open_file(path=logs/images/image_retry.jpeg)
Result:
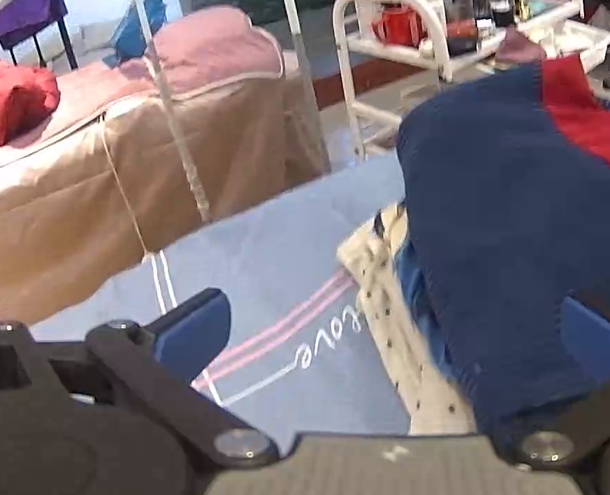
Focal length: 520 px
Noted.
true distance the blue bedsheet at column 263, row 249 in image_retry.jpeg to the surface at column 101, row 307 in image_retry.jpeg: 19.4cm.
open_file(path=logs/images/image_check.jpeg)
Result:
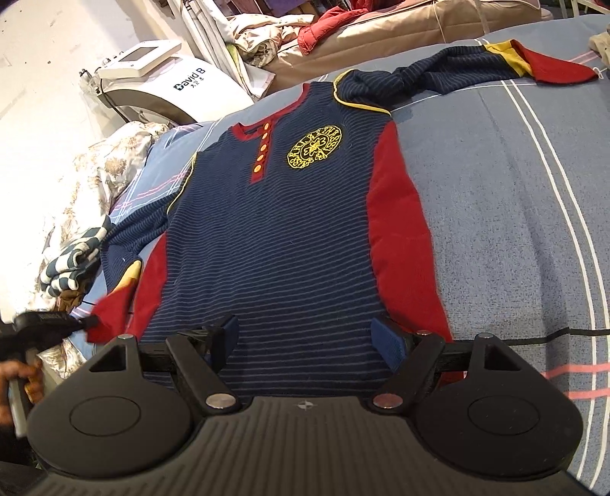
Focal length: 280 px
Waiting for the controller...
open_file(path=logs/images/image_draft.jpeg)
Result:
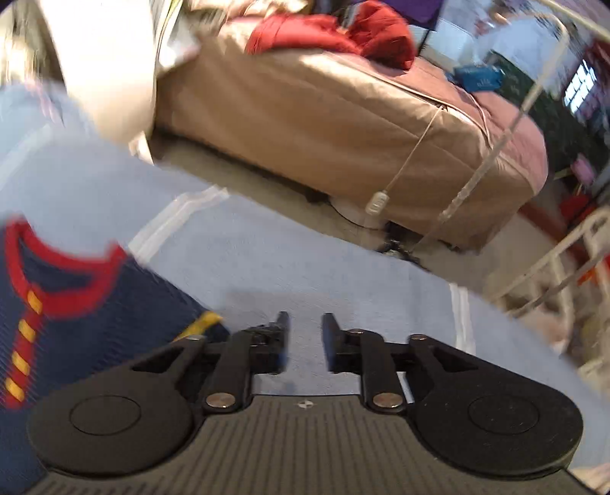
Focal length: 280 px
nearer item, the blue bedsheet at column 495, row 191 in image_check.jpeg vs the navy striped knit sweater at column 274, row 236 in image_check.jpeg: The blue bedsheet.
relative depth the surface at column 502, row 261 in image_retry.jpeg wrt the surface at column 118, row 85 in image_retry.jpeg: -92.9cm.
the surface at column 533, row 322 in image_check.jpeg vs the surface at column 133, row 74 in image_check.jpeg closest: The surface at column 533, row 322 in image_check.jpeg.
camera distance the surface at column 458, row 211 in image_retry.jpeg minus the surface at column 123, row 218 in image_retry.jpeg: -83.4cm.
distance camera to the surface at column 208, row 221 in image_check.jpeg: 36.4cm.
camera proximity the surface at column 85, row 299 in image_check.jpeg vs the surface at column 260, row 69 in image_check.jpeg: The surface at column 85, row 299 in image_check.jpeg.
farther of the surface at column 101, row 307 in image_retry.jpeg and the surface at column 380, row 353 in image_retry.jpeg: The surface at column 101, row 307 in image_retry.jpeg.
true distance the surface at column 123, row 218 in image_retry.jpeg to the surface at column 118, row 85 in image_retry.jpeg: 34.9cm.
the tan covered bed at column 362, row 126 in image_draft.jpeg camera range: 75.5cm.
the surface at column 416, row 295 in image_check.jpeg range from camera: 15.8cm.
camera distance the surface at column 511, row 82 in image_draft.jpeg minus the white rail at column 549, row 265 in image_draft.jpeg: 132.9cm.
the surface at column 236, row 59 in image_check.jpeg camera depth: 103.8cm.
